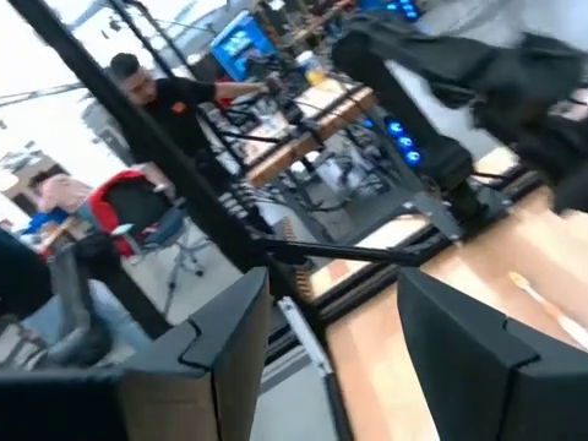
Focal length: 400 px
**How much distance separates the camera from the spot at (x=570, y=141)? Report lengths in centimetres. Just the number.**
40.0

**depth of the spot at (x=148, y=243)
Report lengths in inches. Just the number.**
142.3

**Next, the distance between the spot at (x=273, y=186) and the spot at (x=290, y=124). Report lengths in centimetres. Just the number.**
36.2

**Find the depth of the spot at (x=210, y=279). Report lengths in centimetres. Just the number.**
355.1

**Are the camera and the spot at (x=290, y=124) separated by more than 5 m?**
nope

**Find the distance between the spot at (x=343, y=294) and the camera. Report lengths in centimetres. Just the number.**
79.2

